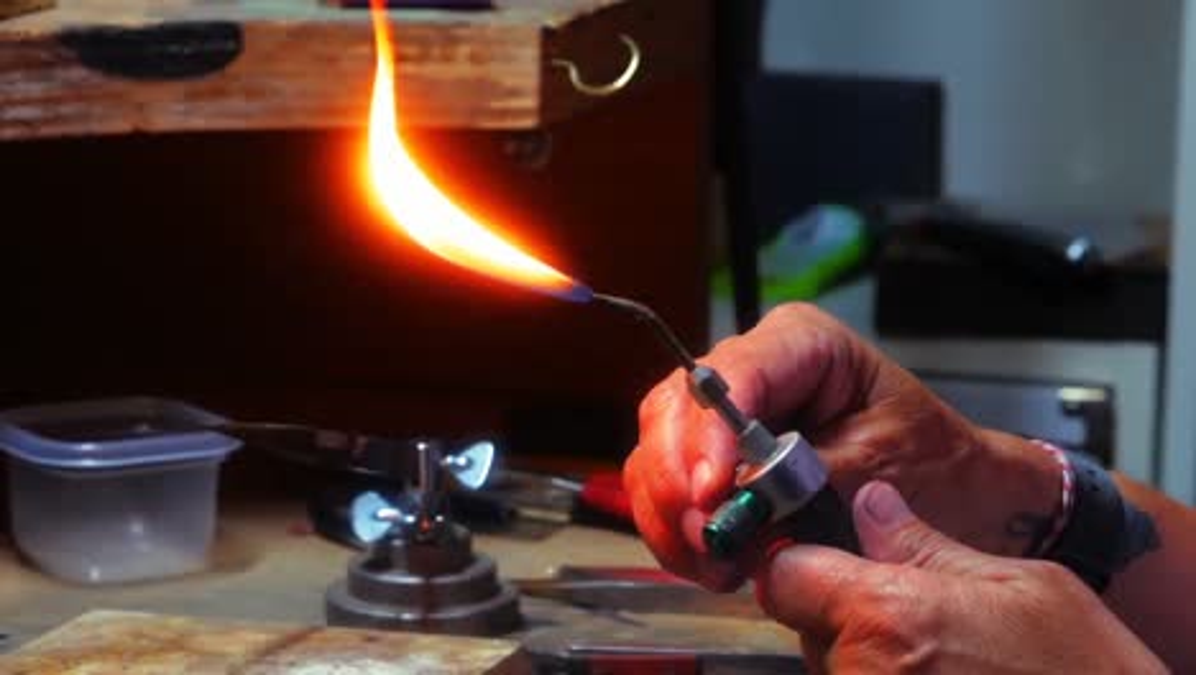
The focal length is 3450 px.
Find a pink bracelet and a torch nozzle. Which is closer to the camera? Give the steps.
Pink bracelet: pixel (1064, 497), depth ≈ 145.7 cm
Torch nozzle: pixel (693, 369), depth ≈ 115.1 cm
Comparison: 115.1 < 145.7
Answer: torch nozzle
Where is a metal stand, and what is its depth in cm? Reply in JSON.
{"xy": [422, 571], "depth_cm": 140.2}
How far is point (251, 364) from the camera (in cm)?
177.3
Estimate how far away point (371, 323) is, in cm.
177.3
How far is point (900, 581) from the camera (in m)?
1.200
